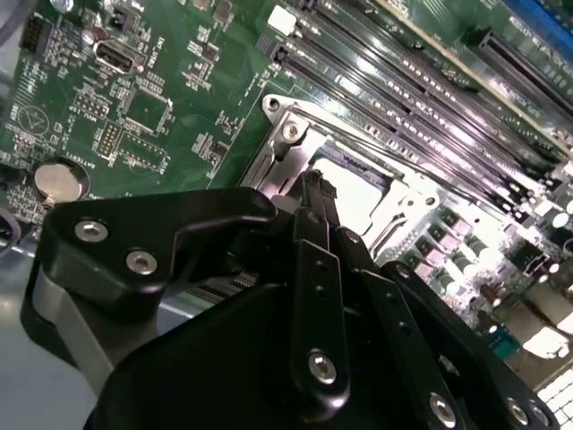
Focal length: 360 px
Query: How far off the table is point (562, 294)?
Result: 18 millimetres.
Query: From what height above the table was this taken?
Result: 156 millimetres.
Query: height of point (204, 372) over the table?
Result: 112 millimetres.
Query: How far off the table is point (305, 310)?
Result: 98 millimetres.
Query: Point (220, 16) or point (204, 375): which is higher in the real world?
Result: Point (204, 375).
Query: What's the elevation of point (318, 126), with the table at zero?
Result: 0 millimetres.
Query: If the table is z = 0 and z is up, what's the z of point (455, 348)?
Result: 93 millimetres.
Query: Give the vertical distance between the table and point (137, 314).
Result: 99 millimetres.
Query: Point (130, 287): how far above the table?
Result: 100 millimetres.
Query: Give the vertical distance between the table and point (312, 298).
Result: 94 millimetres.
